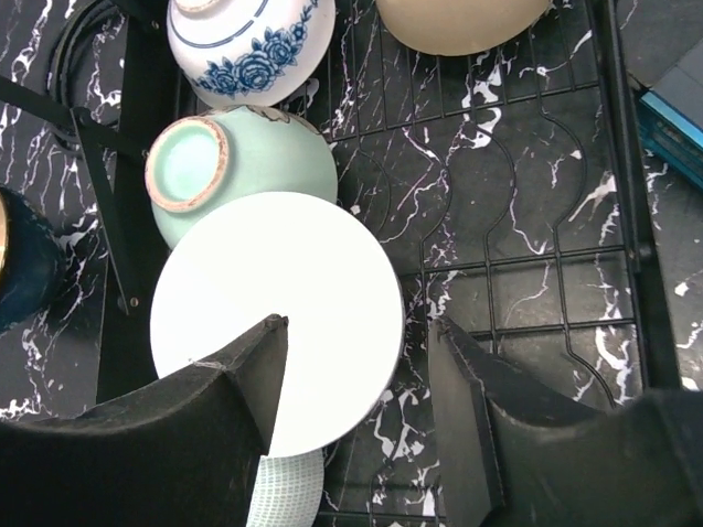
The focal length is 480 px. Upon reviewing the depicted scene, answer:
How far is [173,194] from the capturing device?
259mm

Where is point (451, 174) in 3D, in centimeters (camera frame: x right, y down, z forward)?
(6.2, -5.4, 29.1)

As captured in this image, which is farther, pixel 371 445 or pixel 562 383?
pixel 371 445

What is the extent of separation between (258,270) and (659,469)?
0.680 feet

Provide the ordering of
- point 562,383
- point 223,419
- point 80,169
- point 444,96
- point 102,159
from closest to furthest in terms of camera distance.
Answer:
1. point 223,419
2. point 562,383
3. point 102,159
4. point 444,96
5. point 80,169

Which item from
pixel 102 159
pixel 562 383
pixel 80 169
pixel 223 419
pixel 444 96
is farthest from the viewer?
pixel 80 169

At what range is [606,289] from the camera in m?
0.24

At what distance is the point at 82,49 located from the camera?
449 millimetres

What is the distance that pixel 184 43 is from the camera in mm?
297

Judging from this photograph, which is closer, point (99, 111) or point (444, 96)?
point (444, 96)

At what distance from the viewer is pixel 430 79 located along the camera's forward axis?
30.8 centimetres

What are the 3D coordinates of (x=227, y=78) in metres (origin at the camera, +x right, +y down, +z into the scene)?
(-0.076, -0.114, 0.301)

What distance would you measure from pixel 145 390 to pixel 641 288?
0.685 ft

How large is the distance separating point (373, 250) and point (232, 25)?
170 millimetres

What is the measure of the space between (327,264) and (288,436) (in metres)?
0.08

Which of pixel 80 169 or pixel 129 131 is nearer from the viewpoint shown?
pixel 129 131

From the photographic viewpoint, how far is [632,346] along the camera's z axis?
236 millimetres

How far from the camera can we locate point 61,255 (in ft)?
1.26

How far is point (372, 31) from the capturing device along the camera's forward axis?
1.089 ft

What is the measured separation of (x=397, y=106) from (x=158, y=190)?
157 millimetres

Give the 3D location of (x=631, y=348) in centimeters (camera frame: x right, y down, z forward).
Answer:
(14.4, 4.4, 23.6)

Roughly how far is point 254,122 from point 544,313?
190 millimetres

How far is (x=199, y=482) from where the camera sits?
0.248ft
